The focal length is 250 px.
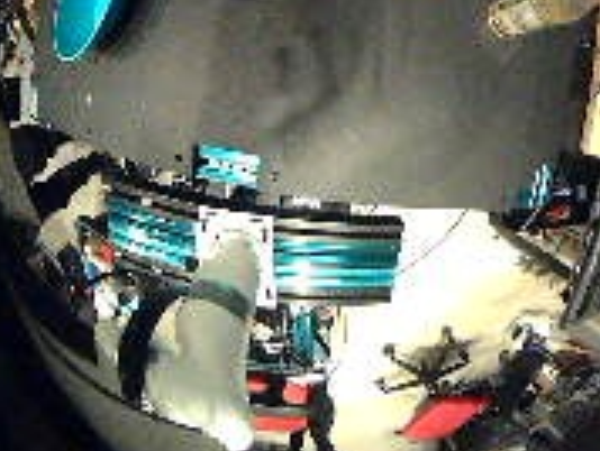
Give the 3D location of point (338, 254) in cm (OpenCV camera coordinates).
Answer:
(7.1, 5.5, 52.1)

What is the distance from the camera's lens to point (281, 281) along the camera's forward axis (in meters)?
0.569

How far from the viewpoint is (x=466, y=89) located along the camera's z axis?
0.279 m

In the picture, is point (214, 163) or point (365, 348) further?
point (365, 348)

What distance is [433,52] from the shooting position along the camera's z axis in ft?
0.865

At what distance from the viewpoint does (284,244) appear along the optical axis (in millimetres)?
523

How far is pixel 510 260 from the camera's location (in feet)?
4.295

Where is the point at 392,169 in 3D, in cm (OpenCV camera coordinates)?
(12.6, -7.4, 34.4)

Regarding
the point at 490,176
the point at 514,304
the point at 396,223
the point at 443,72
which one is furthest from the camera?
the point at 514,304

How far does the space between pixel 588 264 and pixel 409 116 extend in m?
0.536

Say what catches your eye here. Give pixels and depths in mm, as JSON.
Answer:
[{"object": "table", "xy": [325, 15], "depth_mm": 264}]

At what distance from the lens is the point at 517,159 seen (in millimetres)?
318

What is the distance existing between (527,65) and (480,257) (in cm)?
132.8

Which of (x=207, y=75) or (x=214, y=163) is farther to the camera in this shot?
(x=214, y=163)

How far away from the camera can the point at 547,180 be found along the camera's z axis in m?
0.333

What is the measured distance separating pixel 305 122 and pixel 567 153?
1.171 m

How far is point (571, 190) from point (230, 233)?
153.9 centimetres

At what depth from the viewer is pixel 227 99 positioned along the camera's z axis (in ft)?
1.071
